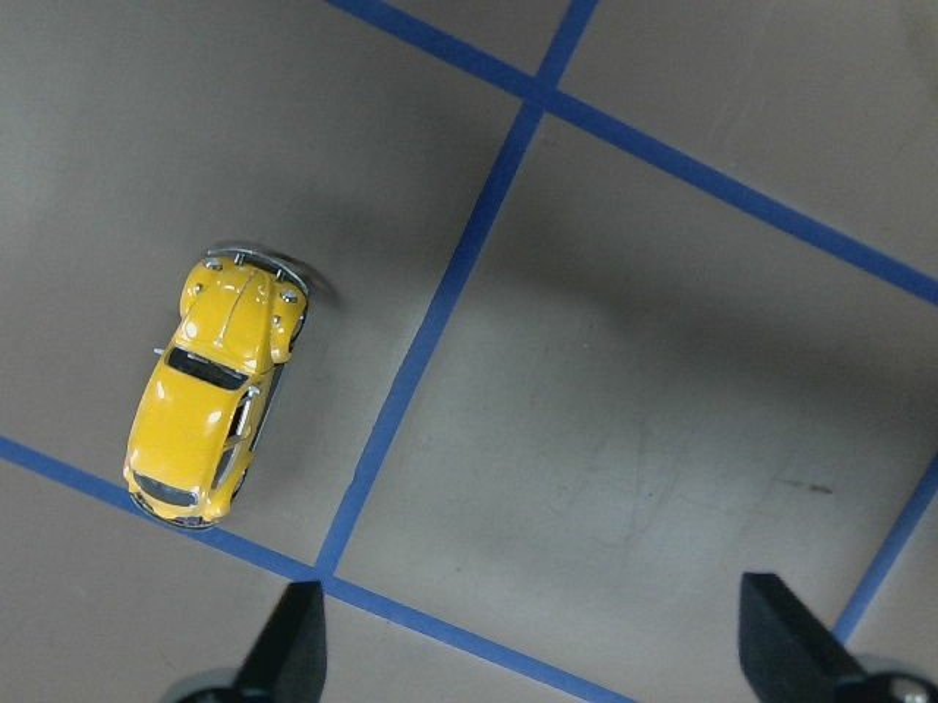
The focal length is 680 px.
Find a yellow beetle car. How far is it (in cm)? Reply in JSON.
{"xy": [202, 409], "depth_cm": 26.3}
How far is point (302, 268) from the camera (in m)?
0.295
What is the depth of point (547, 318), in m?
0.299
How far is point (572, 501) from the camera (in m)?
0.315
